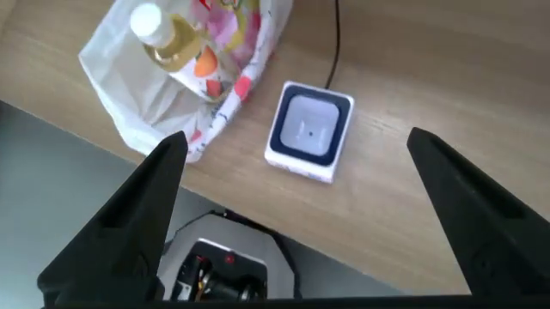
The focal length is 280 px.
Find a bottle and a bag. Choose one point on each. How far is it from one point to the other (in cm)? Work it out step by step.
Bottle: pixel (180, 50), depth ≈ 31.5 cm
Bag: pixel (153, 108), depth ≈ 45.4 cm
Offset across the image ≈ 10.0 cm
Depth offset = 45.4 - 31.5 = 13.9 cm
Straight-line distance = √(offset across the image² + depth offset²) = √(10.0² + 13.9²) = 17.1 cm
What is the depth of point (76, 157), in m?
1.396
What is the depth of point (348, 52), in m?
0.436
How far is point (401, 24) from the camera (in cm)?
43.0
